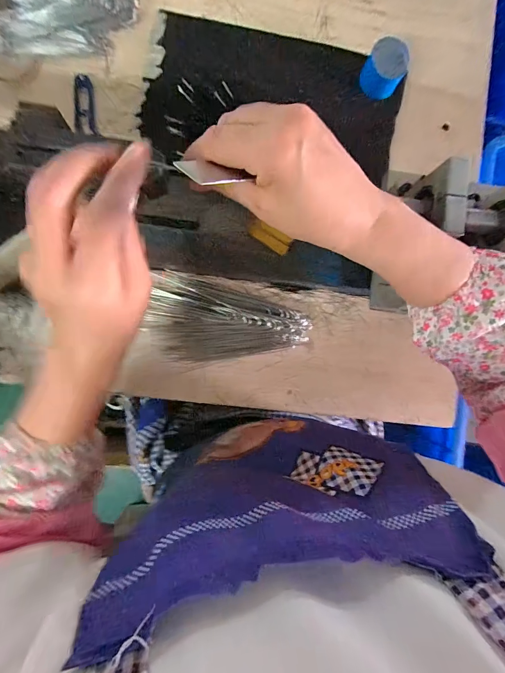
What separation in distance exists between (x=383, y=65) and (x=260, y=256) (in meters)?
0.268

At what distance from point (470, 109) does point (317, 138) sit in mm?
404

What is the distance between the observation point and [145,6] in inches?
15.45

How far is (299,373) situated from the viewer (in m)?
0.417

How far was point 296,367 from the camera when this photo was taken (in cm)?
41.6

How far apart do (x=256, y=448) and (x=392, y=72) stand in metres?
0.462

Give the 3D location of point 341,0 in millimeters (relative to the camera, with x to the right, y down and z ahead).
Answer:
(118, -446, 424)

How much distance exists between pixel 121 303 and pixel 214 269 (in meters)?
0.214

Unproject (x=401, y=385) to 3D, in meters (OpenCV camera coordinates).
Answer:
(0.196, 0.065, 0.421)

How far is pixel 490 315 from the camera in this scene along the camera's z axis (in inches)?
8.44

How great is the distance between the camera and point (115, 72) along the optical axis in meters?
0.398

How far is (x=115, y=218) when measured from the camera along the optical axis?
0.173 meters

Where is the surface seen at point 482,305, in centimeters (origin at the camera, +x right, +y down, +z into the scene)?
(15.5, -2.1, 21.6)

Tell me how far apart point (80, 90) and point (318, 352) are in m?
0.437

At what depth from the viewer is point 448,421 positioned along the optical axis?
16.00 inches

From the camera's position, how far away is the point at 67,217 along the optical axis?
0.167 metres

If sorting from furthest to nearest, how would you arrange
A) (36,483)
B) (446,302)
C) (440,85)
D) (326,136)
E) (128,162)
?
(440,85) → (36,483) → (446,302) → (326,136) → (128,162)

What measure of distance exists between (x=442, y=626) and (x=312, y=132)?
0.251 m

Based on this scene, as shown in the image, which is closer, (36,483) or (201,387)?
(36,483)

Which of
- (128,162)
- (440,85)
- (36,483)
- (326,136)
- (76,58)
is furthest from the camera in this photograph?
(440,85)

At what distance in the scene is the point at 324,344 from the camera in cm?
42.0

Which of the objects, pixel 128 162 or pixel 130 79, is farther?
pixel 130 79

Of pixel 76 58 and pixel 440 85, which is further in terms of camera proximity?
pixel 440 85
